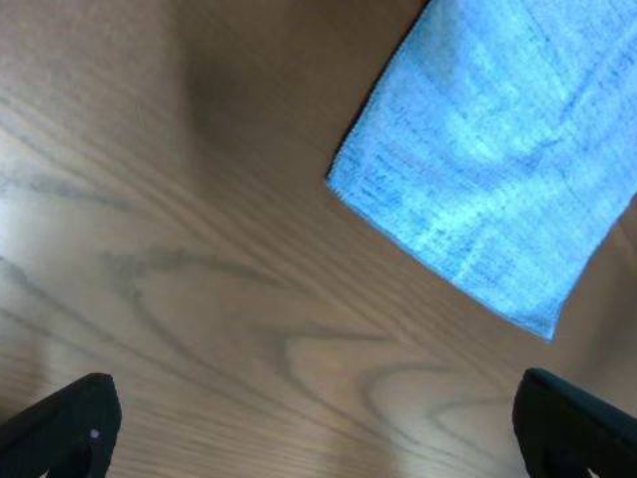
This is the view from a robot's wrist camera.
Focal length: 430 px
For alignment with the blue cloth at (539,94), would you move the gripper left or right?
For alignment with the blue cloth at (539,94), the direction of travel is right.

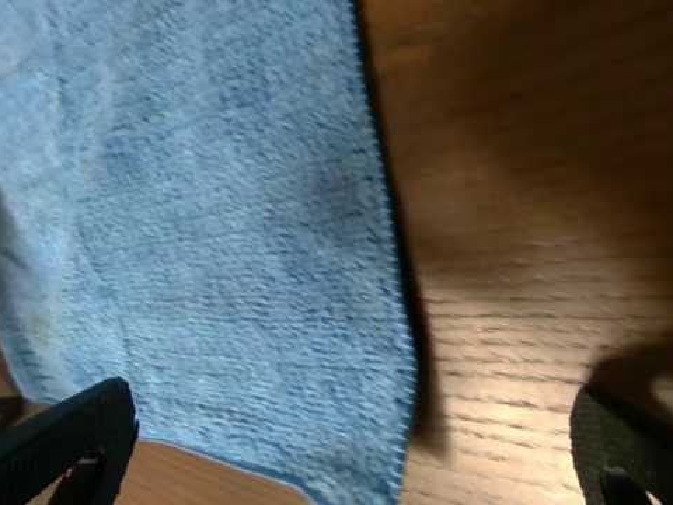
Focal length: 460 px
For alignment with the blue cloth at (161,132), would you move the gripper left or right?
For alignment with the blue cloth at (161,132), the direction of travel is left.

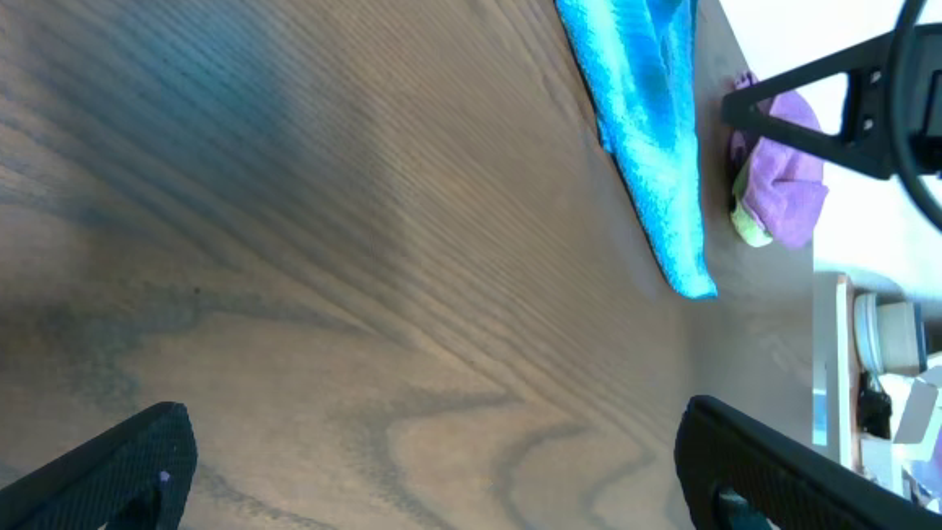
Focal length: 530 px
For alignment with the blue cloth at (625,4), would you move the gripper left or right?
For alignment with the blue cloth at (625,4), the direction of travel is right.

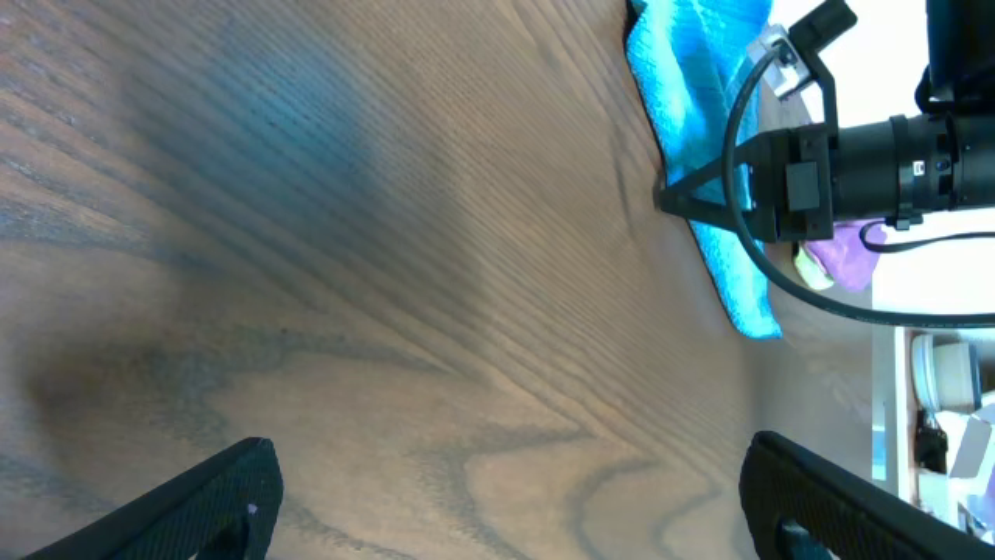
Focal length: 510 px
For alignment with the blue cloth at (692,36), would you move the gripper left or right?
For alignment with the blue cloth at (692,36), the direction of travel is right.

